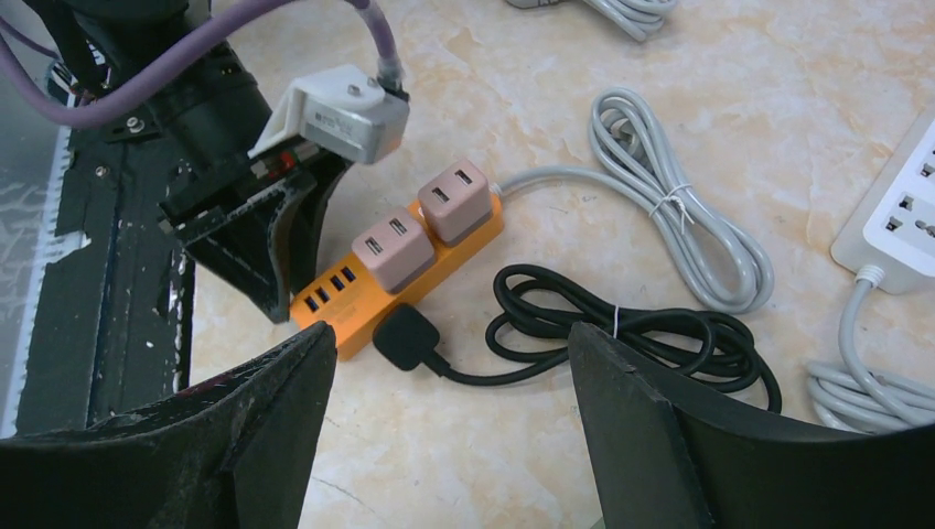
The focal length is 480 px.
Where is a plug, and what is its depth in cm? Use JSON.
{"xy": [455, 203], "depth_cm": 28.9}
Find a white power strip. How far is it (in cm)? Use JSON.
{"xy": [888, 234], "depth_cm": 29.3}
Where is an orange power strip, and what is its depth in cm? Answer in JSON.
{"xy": [345, 302], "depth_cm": 31.6}
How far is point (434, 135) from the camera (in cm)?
39.4
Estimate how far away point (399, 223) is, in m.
0.290
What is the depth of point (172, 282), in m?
0.369
